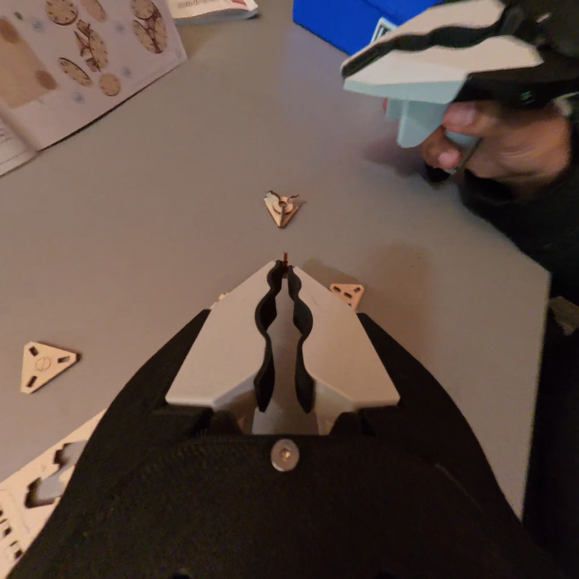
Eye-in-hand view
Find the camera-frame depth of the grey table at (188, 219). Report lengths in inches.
About 7.8 inches.
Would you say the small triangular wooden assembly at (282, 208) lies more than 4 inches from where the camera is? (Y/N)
Y.
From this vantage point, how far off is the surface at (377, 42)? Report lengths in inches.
Its depth is about 5.5 inches.
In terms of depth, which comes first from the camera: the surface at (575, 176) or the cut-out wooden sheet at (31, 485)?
That's the cut-out wooden sheet at (31, 485).
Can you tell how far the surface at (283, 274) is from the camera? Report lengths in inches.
The surface at (283, 274) sits about 4.8 inches away.
